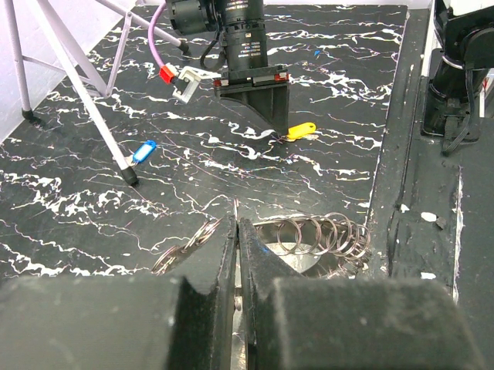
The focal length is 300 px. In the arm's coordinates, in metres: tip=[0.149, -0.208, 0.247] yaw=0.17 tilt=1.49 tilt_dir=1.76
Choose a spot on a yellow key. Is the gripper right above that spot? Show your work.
Yellow key: at (299, 131)
Going straight down, the gripper lands at: (277, 322)
Error right in the picture ≈ 0.052 m
Error up in the picture ≈ 0.275 m
Picture right, in the arm's axes = (cos(yaw), sin(yaw)) = (cos(0.17), sin(0.17)) = (0.986, 0.169)
Picture up, in the arm's axes = (-sin(yaw), cos(yaw)) = (-0.169, 0.986)
Move = error right × picture right + error up × picture up = 0.052 × (0.986, 0.169) + 0.275 × (-0.169, 0.986) = (0.005, 0.280) m
Goal = tip + move = (0.149, -0.208) + (0.005, 0.280) = (0.154, 0.072) m
Length of the move = √(0.005² + 0.280²) = 0.280 m
Lined up (within 0.02 m)? 0.280 ≥ 0.02, so no
